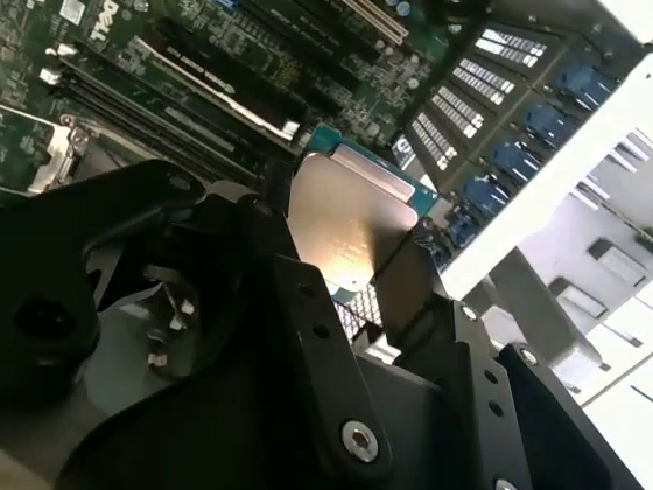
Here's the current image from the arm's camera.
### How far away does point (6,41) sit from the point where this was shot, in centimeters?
about 28.3cm

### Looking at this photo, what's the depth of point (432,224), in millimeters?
about 232mm

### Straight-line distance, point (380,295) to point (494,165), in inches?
about 3.9in

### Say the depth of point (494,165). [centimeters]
about 20.9cm

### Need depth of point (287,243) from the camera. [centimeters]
about 10.3cm

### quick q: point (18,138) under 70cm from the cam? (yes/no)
yes

